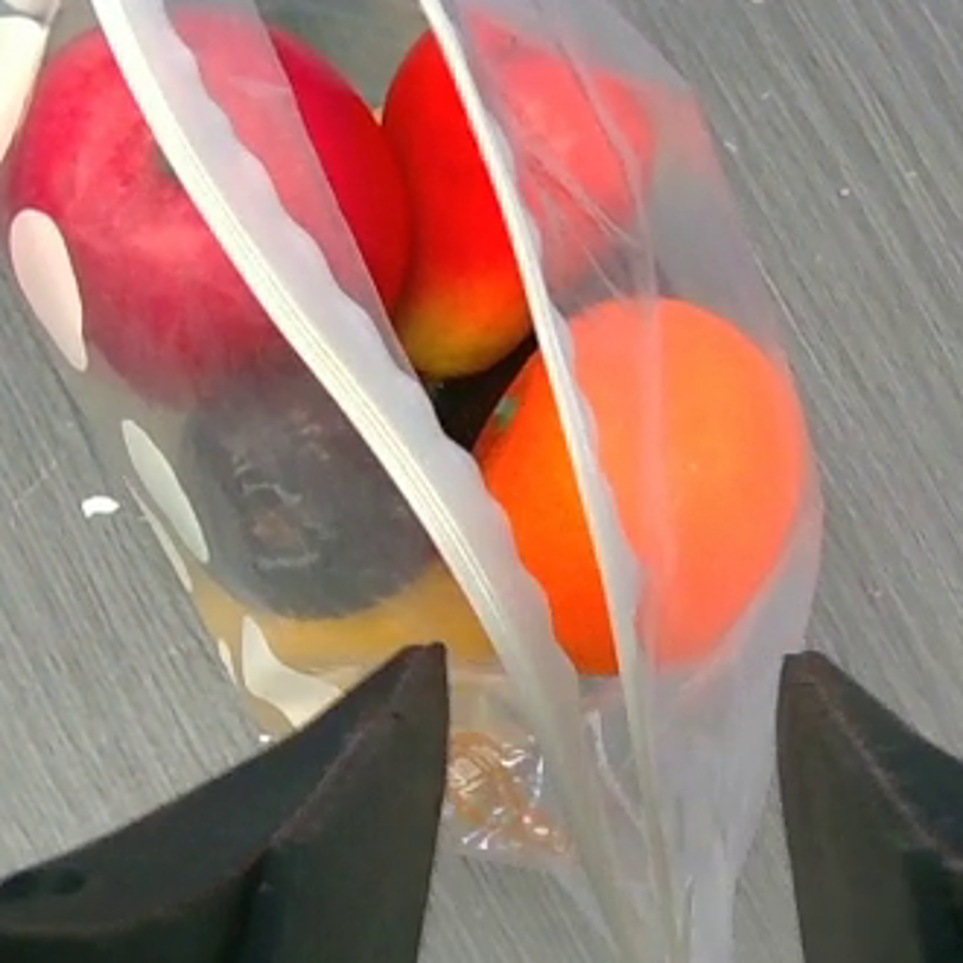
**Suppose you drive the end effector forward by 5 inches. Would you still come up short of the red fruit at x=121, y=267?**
no

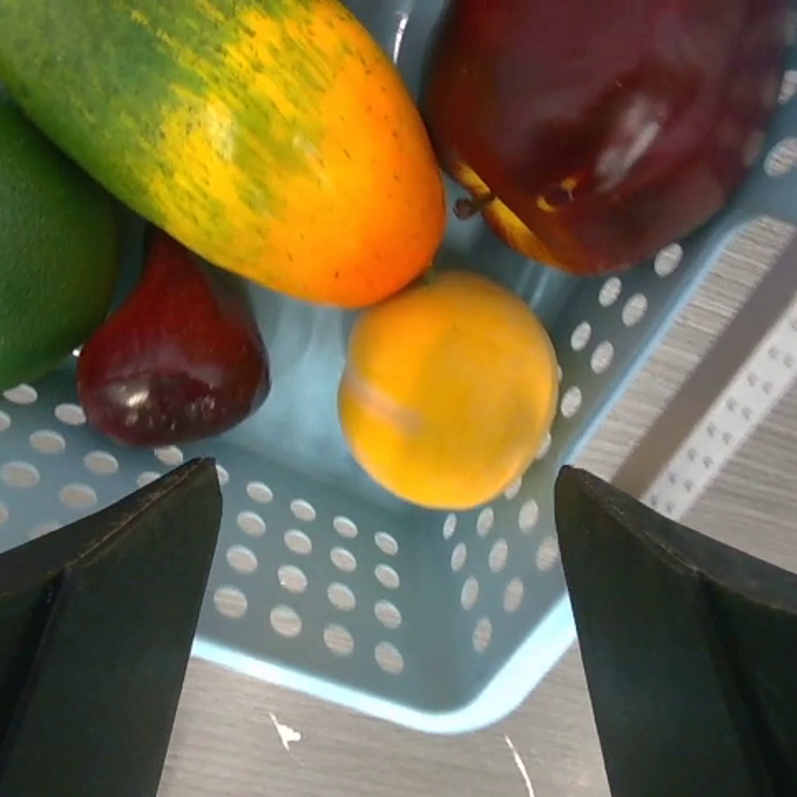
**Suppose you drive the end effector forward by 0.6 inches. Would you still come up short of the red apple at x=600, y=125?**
yes

